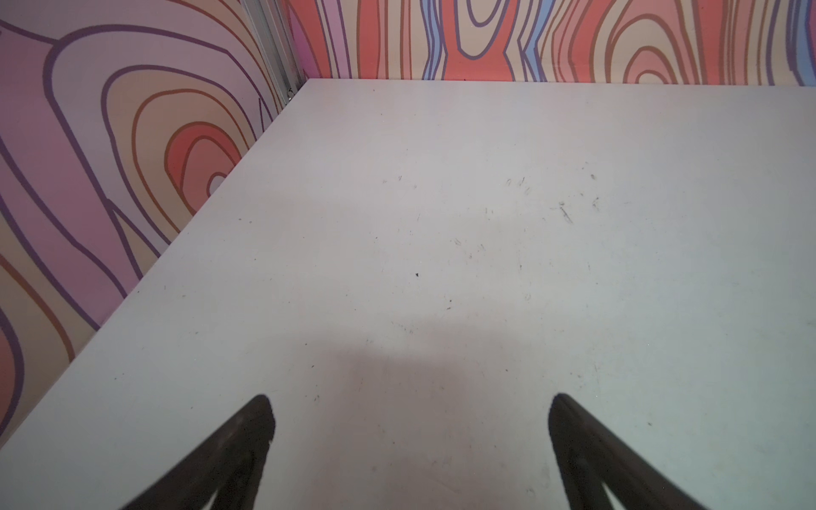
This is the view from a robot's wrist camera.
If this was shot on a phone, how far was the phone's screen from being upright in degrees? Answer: about 53 deg
